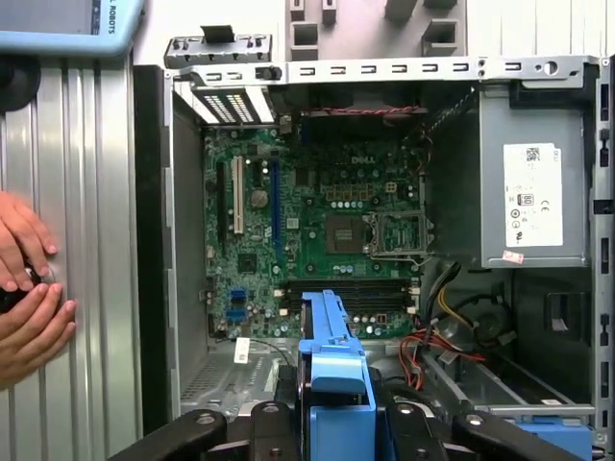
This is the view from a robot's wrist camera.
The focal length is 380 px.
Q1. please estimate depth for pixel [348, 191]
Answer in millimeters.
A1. 425 millimeters

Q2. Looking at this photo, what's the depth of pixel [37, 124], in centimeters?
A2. 45.8 centimeters

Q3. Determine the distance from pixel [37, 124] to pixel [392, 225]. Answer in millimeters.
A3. 443 millimeters

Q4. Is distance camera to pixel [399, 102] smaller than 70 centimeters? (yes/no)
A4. yes

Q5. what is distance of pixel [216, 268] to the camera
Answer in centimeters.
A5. 43.6 centimeters

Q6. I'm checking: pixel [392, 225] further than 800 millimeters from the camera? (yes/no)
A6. no

